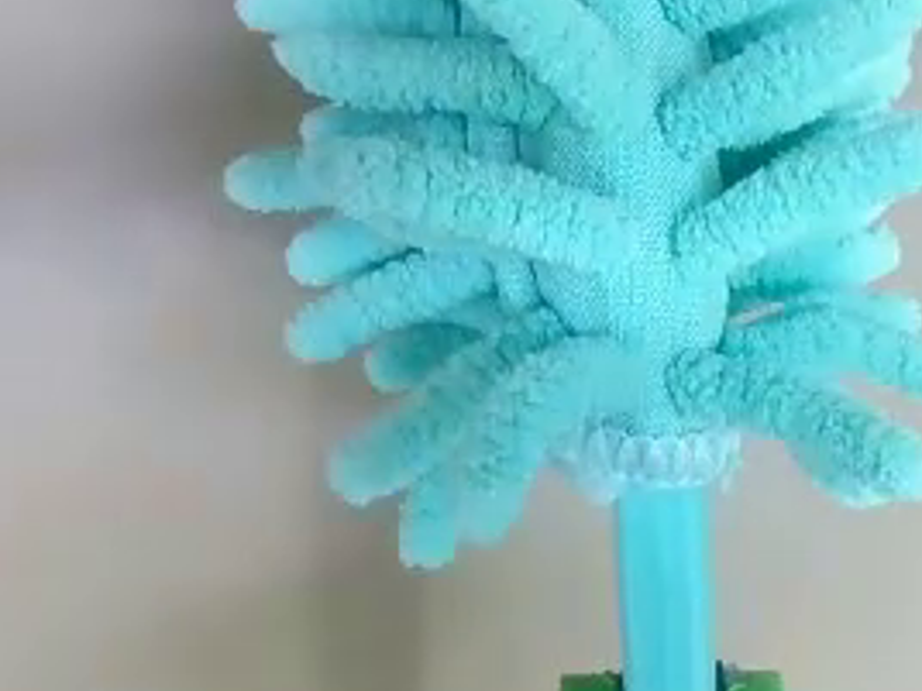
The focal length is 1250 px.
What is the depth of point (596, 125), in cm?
10.4
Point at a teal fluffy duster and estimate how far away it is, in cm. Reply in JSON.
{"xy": [596, 8], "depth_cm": 10.3}
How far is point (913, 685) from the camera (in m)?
0.262
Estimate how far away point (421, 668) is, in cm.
22.4
